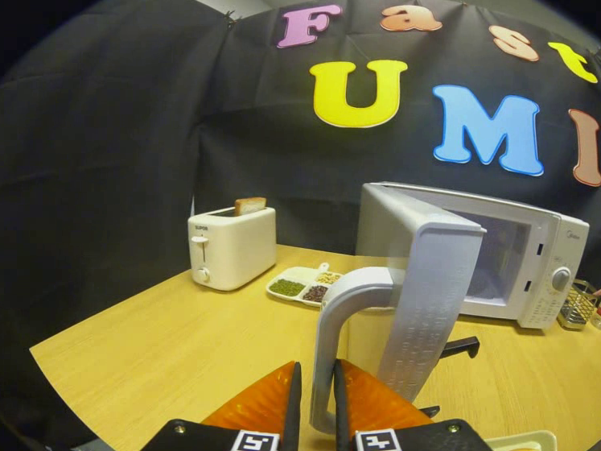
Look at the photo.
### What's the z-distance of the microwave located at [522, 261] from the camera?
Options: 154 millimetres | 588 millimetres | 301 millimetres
301 millimetres

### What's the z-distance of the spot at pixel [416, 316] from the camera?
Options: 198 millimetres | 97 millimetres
97 millimetres

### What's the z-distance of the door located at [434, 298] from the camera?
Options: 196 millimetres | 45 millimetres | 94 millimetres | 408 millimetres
94 millimetres

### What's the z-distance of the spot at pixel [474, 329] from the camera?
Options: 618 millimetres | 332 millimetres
332 millimetres

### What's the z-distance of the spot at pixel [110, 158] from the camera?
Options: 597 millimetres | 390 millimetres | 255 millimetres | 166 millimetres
597 millimetres

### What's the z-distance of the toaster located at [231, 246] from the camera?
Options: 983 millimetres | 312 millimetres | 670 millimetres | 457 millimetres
457 millimetres

